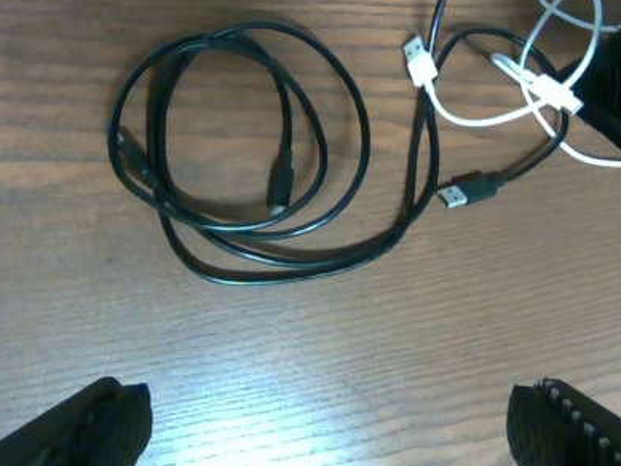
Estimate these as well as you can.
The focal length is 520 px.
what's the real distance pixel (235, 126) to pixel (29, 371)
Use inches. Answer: 6.1 inches
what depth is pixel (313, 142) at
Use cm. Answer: 28.5 centimeters
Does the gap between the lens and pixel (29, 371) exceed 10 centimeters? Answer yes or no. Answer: yes
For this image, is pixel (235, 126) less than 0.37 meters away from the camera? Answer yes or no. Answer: yes
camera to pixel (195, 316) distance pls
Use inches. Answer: 10.5 inches
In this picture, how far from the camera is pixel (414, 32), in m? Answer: 0.301 meters
